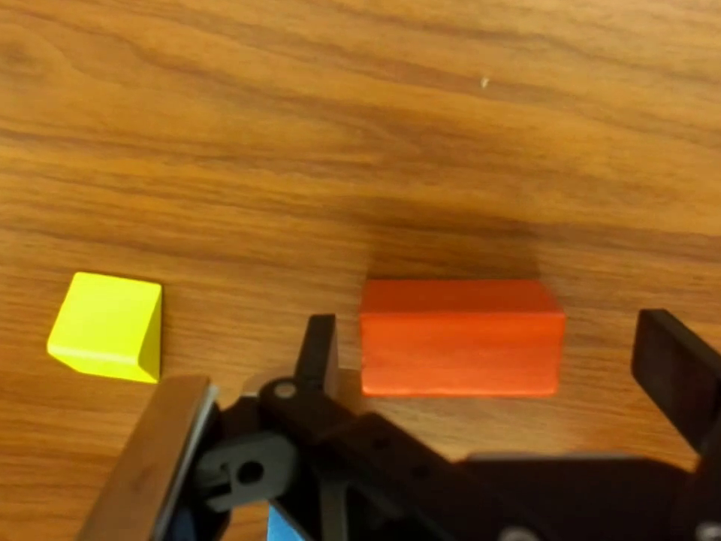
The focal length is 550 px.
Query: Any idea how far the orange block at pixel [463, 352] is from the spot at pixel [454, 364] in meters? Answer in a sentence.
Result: The actual distance between the orange block at pixel [463, 352] and the spot at pixel [454, 364] is close to 0.004 m.
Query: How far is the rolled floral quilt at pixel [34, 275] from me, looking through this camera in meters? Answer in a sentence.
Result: I can't spot any rolled floral quilt.
